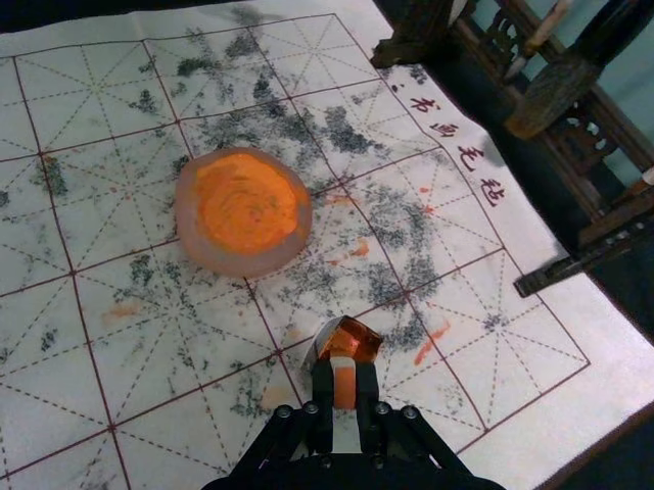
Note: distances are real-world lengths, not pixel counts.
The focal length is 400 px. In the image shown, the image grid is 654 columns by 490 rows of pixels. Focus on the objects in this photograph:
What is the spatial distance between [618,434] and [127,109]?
421 mm

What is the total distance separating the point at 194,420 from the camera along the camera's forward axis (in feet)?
0.737

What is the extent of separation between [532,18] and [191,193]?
0.886 feet

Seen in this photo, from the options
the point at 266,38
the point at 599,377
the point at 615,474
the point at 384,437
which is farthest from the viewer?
the point at 266,38

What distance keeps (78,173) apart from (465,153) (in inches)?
11.91

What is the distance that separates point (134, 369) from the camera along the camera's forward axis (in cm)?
23.1

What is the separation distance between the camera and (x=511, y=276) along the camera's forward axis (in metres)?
0.306

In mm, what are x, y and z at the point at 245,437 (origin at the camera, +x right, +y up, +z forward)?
(-44, -108, 225)

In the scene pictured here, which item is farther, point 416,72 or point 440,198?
point 416,72

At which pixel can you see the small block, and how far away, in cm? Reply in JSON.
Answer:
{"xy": [344, 386], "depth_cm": 14.9}

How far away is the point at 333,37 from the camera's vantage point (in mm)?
399

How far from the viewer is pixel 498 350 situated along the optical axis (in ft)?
0.901

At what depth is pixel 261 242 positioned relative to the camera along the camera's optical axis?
10.51 inches

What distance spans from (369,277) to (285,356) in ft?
0.261

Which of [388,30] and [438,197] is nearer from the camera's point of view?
[438,197]

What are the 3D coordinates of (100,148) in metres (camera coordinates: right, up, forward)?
(-0.166, 0.072, 0.296)

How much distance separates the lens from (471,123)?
0.366 meters

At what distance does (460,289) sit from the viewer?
0.957 ft
